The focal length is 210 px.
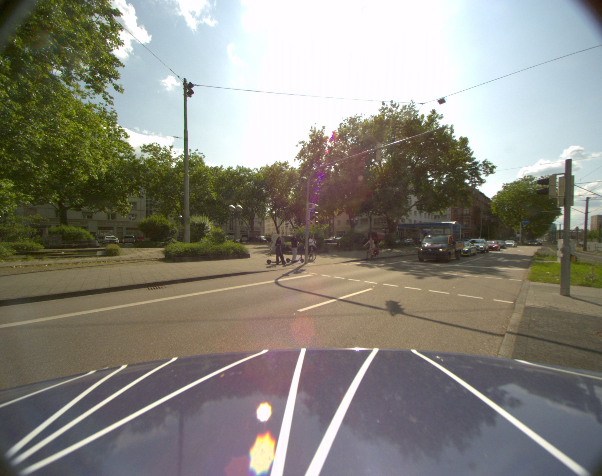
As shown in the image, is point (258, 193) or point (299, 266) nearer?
point (299, 266)

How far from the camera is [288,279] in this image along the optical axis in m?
8.88

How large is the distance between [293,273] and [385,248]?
2117 centimetres

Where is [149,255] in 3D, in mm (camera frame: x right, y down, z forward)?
(-11357, 1338, 16277)

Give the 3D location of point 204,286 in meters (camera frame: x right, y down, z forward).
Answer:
(-3.41, 1.73, 7.65)

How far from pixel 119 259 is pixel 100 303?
9.57 m

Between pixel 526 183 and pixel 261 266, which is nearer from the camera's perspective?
pixel 261 266

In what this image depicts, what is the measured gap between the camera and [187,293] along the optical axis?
6.78m

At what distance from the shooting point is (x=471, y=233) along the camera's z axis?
67067mm

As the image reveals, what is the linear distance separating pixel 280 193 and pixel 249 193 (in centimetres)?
918

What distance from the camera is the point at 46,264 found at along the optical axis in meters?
11.3

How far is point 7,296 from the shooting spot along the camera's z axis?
5.92 m

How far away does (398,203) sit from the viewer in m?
25.8

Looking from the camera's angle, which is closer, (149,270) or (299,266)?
(149,270)

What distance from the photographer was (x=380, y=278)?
29.5 feet

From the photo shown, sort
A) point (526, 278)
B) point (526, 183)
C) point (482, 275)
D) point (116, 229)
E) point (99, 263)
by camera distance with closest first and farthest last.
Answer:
point (526, 278) < point (482, 275) < point (99, 263) < point (116, 229) < point (526, 183)

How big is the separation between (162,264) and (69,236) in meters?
18.6

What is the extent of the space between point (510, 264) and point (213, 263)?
61.5ft

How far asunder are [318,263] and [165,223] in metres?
21.2

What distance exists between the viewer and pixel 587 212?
29452 mm

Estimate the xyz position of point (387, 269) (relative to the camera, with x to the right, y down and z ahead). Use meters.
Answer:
(4.86, 1.74, 11.87)

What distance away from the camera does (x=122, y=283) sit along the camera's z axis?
24.6 feet

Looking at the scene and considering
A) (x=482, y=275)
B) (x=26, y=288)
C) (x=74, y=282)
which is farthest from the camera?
(x=482, y=275)
